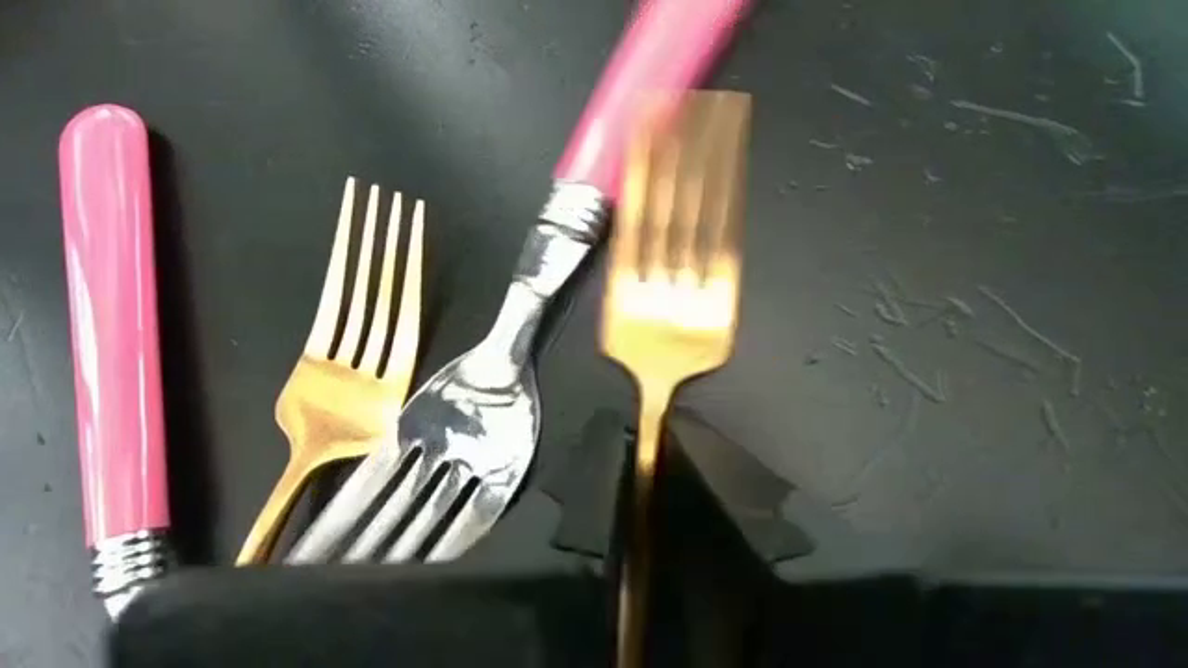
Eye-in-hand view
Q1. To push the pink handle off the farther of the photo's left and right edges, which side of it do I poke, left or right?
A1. Left

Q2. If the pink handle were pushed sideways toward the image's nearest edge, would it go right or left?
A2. Left

